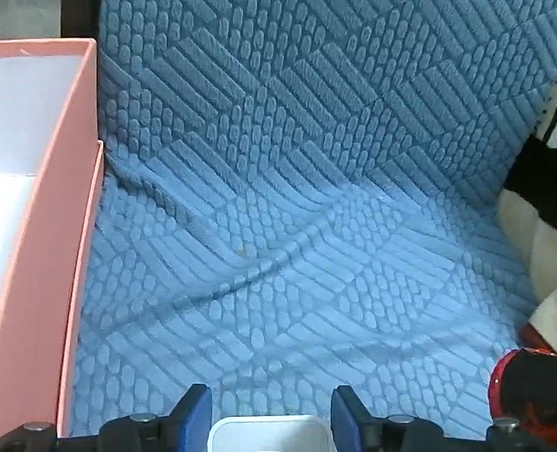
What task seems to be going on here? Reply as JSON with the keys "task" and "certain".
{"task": "possibly handling items on or around a cloth-covered surface; the exact task is not clear from the photo", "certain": false}
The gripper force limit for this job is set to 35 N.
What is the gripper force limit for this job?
The gripper force limit is 35 N.
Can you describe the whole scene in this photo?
A blue quilted cloth with a raised geometric pattern covers the surface and rises up at the back. A pink box-like container with a pale inside stands on the left, and parts of white, black and red items show at the right edge. Gripper fingers and a rounded white item are visible along the bottom.
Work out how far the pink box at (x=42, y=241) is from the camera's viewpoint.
186 mm
